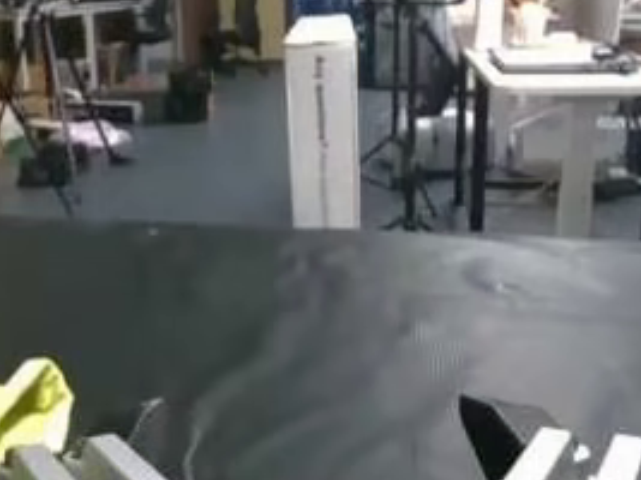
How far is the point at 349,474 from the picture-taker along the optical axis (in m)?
0.351

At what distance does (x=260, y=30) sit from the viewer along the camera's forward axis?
22.530 ft

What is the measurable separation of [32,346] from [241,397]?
14.4 centimetres

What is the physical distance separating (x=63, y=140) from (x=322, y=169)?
3064 millimetres

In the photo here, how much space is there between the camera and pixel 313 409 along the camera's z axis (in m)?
0.400

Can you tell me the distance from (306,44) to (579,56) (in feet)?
1.988

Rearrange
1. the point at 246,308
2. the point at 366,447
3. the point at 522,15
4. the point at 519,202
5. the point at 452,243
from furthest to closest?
the point at 519,202, the point at 522,15, the point at 452,243, the point at 246,308, the point at 366,447

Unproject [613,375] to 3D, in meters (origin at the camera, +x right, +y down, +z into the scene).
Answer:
(0.155, 0.072, 0.429)

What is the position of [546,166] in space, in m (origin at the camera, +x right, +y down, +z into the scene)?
(1.004, -0.328, 3.600)

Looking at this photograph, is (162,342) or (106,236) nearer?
(162,342)

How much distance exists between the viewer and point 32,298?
20.96 inches

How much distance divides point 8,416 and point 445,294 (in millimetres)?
286

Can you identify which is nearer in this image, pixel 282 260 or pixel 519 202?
pixel 282 260

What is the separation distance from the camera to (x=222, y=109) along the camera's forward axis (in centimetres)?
560.6

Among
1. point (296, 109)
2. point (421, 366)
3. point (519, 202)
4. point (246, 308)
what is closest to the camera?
point (421, 366)

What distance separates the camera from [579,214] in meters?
1.506

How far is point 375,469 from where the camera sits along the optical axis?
1.163ft

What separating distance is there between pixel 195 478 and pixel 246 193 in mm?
3316

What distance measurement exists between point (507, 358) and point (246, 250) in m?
0.238

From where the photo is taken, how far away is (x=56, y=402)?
383 mm

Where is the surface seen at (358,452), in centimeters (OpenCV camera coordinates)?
(1.7, 9.7, 36.6)

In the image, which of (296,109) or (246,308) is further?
(296,109)

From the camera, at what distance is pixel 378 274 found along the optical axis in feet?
1.855
